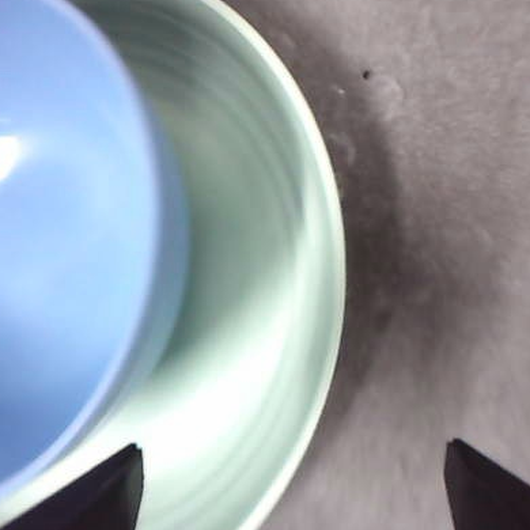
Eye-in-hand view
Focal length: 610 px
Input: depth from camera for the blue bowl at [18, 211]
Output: 21.0 cm
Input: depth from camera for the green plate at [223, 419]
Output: 19.1 cm
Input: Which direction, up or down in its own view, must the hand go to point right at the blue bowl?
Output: Up
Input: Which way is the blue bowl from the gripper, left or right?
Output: Left
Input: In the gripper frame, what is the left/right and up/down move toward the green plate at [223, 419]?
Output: Left: 2.3 cm, down: 2.7 cm
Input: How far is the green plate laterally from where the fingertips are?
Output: Left: 2.3 cm
